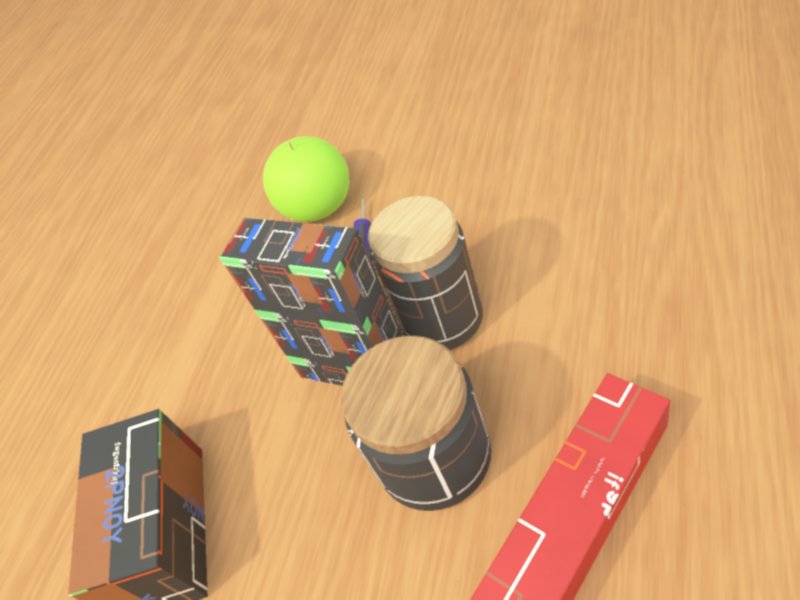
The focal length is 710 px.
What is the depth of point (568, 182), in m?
0.67
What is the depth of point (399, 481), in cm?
46.8
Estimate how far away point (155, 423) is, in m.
0.53
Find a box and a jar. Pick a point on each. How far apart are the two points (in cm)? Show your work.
Box: at (139, 513), depth ≈ 48.2 cm
Jar: at (426, 270), depth ≈ 51.0 cm
Gap across the image ≈ 25.6 cm
Depth gap = 51.0 - 48.2 = 2.8 cm
Straight-line distance = sqrt(gap across the image^2 + depth gap^2) = sqrt(25.6^2 + 2.8^2) = 25.8 cm
